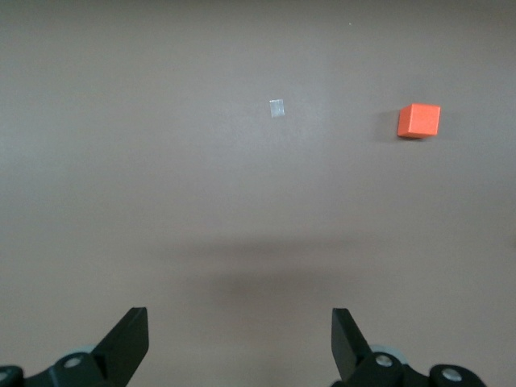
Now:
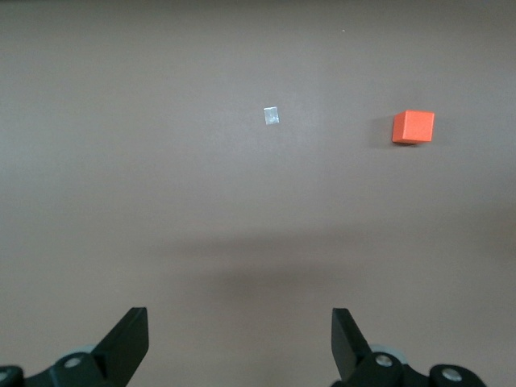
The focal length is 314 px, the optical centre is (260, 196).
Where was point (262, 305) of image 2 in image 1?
[265, 298]
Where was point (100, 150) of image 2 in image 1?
[105, 141]
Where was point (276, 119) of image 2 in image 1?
[281, 112]
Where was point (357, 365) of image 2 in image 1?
on the gripper
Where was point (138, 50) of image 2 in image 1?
[145, 41]
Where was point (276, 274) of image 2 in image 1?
[280, 267]
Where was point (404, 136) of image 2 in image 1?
[410, 130]
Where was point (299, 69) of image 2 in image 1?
[305, 62]
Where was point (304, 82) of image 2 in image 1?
[310, 75]
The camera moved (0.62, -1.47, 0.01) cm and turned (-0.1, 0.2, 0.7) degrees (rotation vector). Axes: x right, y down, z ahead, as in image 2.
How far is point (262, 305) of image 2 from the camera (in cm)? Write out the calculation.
Match in image 1: (265, 298)
Lens distortion: small
With the camera's turn undone = (265, 298) rotated by (0.1, -0.2, -0.7) degrees = (265, 297)
Parallax in y = 297 − 305 = -8 px, too small to triangulate
Depth ≈ 60.2 cm
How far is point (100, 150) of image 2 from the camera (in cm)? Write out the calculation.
Match in image 1: (105, 141)
Lens distortion: small
With the camera's turn undone = (105, 141) rotated by (0.1, -0.2, -0.7) degrees = (103, 142)
Parallax in y = 142 − 150 = -8 px, too small to triangulate
Depth ≈ 57.8 cm
